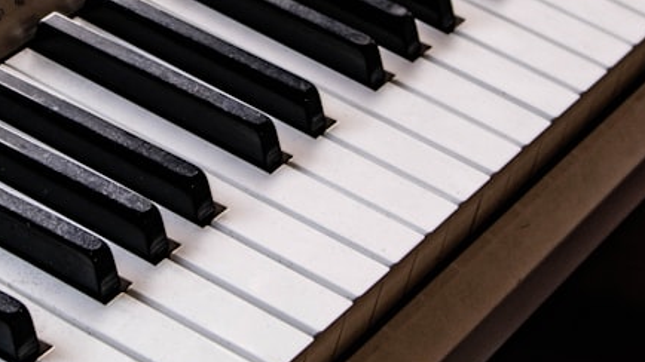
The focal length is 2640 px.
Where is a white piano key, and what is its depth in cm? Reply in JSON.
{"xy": [254, 276], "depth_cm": 63.6}
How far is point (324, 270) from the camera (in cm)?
64.0
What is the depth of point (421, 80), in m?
0.713
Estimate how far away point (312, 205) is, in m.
0.660
